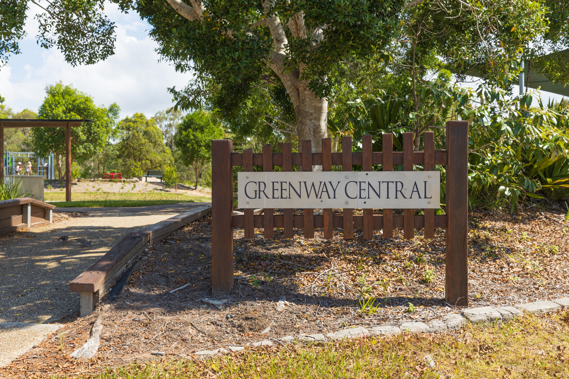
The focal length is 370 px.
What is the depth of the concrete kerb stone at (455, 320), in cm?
278.7
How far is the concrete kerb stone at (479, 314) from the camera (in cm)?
287.1
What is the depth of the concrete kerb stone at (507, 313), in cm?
292.4
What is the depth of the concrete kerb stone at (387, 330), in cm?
263.4
